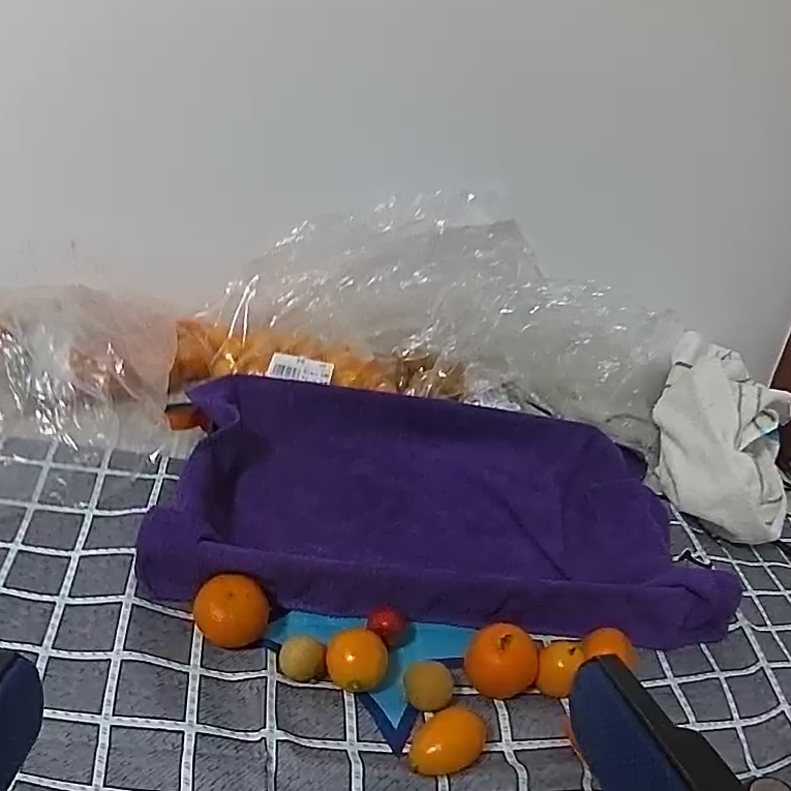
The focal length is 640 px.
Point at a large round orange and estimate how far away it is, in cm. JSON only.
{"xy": [227, 610], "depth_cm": 33.5}
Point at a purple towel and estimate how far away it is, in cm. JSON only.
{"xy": [355, 498], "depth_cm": 45.5}
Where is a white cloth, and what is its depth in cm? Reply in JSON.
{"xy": [717, 419], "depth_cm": 48.4}
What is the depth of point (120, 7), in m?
0.449
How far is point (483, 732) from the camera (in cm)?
29.4
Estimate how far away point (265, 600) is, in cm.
34.7
